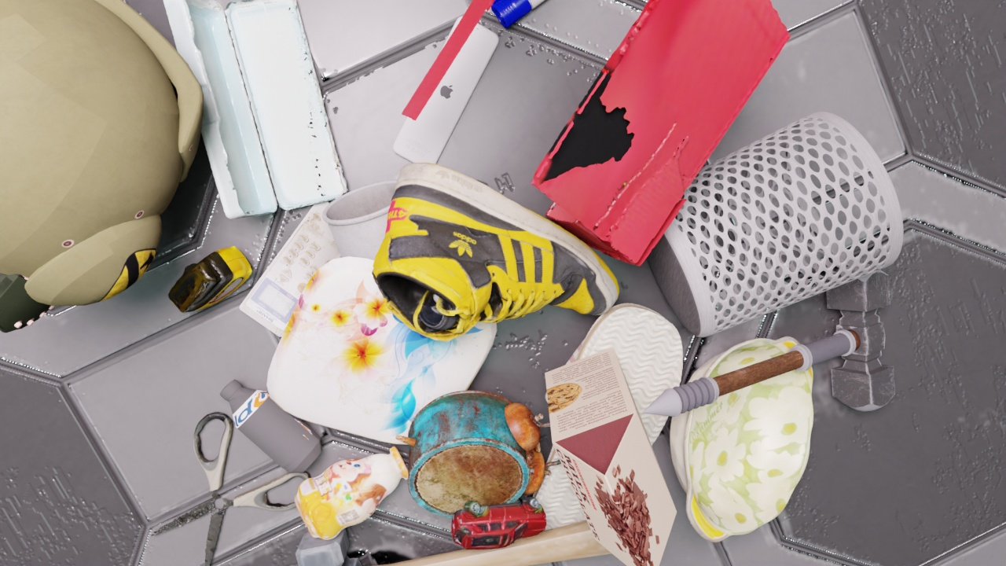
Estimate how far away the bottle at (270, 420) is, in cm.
70.2
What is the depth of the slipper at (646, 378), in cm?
73.2
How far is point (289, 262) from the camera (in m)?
0.699
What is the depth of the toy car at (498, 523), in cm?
68.2
